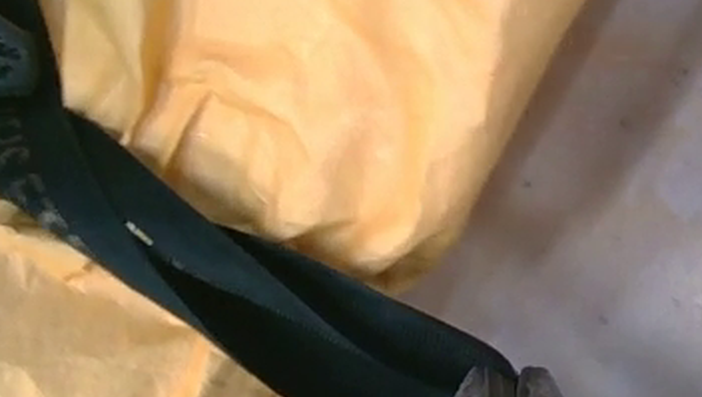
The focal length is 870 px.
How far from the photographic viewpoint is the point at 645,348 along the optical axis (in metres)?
0.173

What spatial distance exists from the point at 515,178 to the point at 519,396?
0.271 feet

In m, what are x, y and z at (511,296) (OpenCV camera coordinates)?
(0.036, 0.022, 0.193)

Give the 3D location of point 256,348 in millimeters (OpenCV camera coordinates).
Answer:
(-17, 28, 167)

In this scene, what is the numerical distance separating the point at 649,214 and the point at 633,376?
0.114 ft

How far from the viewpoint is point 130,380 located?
0.183m

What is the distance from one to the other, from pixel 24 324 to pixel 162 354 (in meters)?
0.028

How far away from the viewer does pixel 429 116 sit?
143mm

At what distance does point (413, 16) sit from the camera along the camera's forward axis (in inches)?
5.51

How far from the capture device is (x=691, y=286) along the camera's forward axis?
0.169 m

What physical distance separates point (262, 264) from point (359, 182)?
0.024 meters

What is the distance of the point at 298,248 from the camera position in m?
0.167

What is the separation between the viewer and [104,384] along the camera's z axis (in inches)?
7.20

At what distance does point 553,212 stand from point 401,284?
0.041 metres

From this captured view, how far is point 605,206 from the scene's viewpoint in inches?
7.18

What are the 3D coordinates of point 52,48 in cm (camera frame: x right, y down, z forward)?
(-6.0, -3.1, 20.0)

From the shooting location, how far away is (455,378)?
0.153 m
